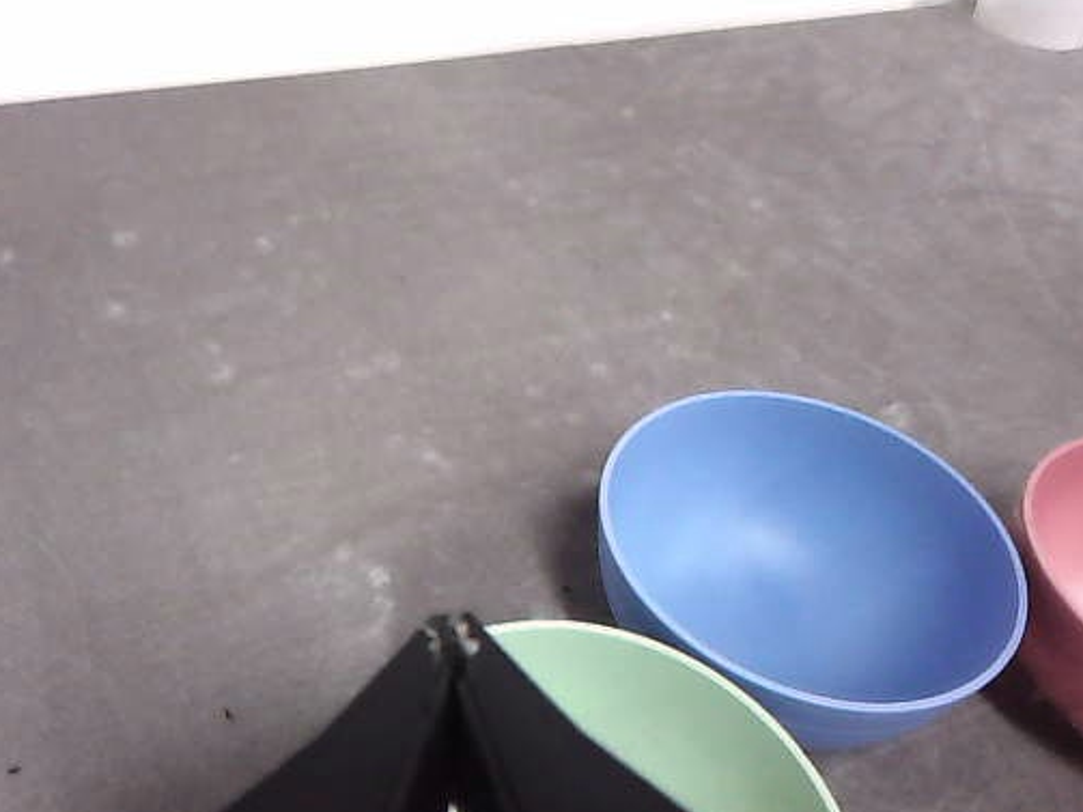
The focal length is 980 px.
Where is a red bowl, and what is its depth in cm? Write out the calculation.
Pixel: (1073, 496)
Edge pixels: (1072, 442), (1072, 722)
Size in pixels = 722 - 442 = 280 px
Actual size: about 11.9 cm
Depth = focal length * actual size / size in pixels = 980 * 11.9 / 280 = 41.6 cm
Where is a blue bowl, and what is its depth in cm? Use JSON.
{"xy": [786, 539], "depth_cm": 43.0}
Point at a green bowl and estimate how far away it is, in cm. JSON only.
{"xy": [666, 716], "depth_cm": 31.7}
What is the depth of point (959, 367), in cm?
55.7
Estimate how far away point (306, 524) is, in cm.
44.3
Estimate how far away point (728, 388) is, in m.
0.532
